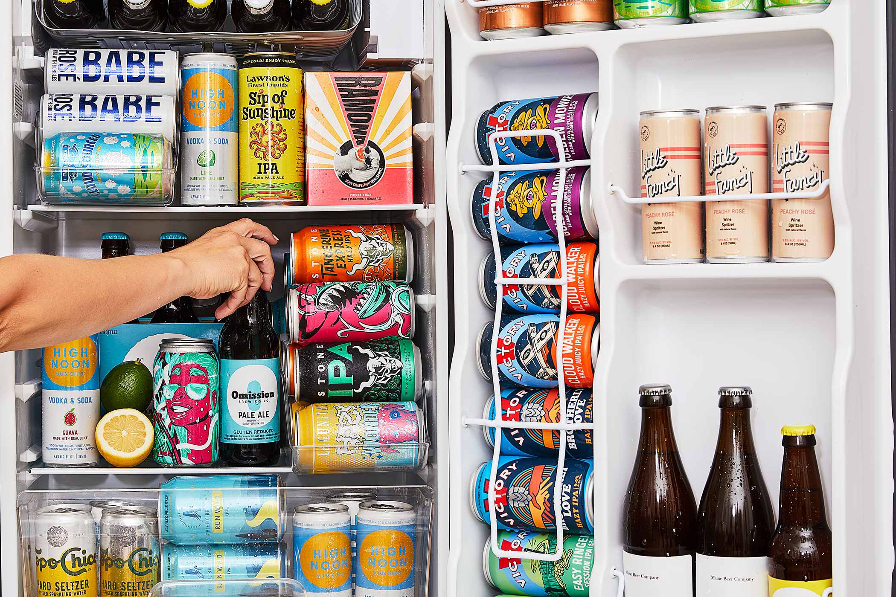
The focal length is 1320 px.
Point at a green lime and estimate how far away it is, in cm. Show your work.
Pixel: (127, 386)
Edges: (102, 403), (150, 373)
Span in pixels = √((150 − 102)² + (403 − 373)²) = 57 px
Physical span ≈ 5.8 cm
Distance = focal length × physical span / span in pixels = 1320 × 5.8 / 57 = 134.3 cm
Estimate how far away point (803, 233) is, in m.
1.13
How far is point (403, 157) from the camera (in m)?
1.32
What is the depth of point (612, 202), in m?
1.18
